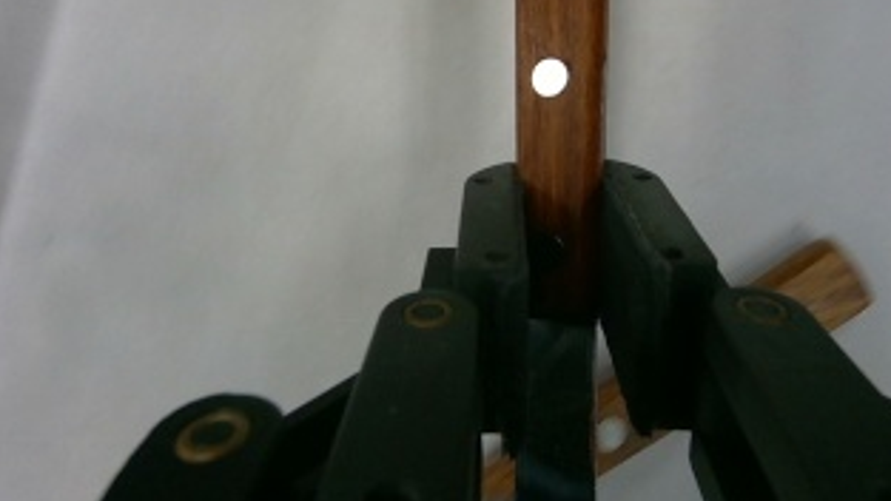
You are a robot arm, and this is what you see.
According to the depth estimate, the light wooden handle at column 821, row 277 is 124mm from the camera.
